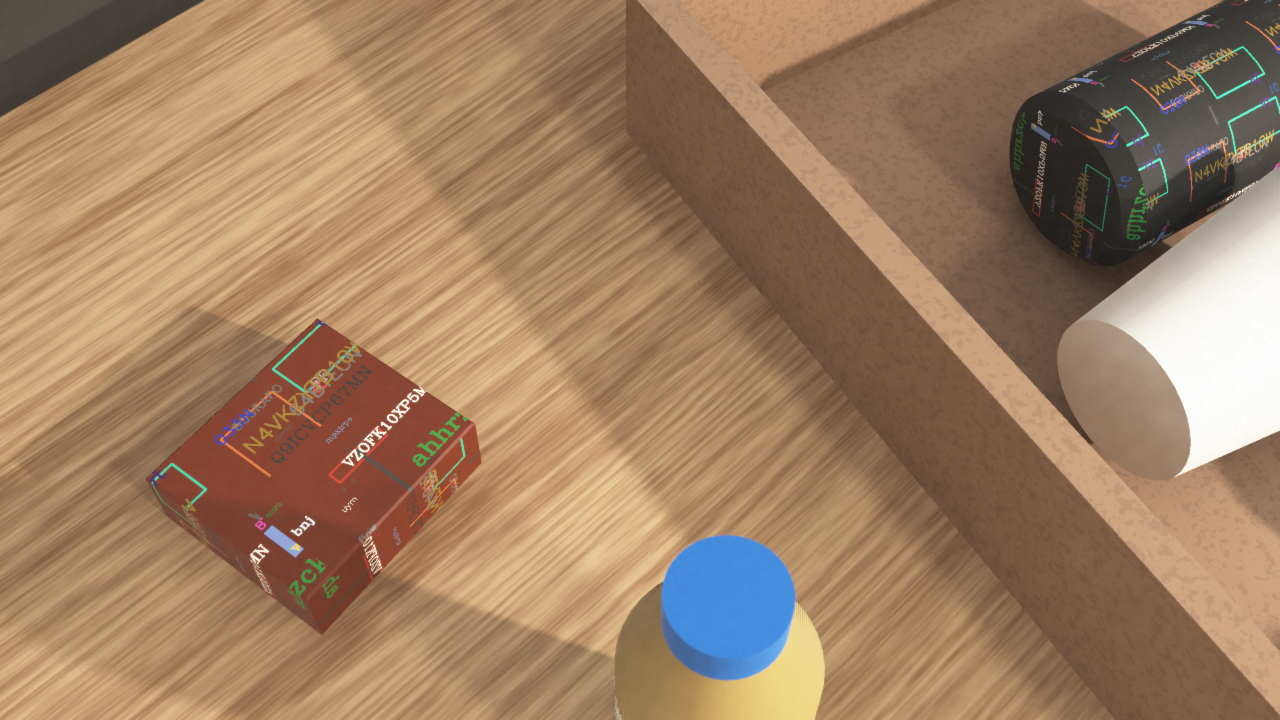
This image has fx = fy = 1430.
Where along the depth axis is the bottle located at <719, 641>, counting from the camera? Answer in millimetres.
316 mm
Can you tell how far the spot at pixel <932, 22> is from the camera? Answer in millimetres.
608 mm
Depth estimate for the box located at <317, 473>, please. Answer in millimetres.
457 mm
